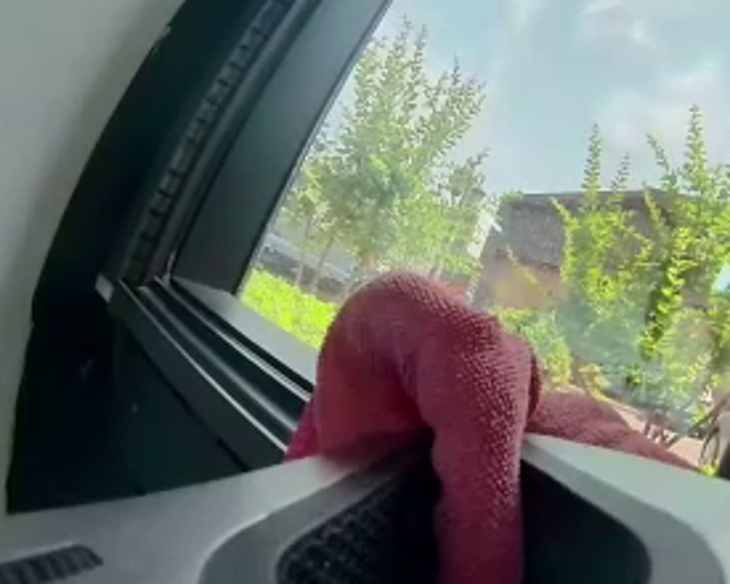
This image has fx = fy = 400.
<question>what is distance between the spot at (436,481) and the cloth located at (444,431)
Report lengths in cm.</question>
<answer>about 1.5 cm</answer>
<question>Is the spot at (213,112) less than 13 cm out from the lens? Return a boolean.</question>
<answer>false</answer>
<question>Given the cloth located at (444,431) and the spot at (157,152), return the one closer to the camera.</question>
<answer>the cloth located at (444,431)</answer>
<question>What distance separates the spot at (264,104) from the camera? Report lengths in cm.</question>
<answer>about 27.3 cm</answer>
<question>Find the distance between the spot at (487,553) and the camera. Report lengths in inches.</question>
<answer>about 3.1 in</answer>
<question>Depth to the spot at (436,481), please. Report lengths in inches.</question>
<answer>about 3.6 in</answer>
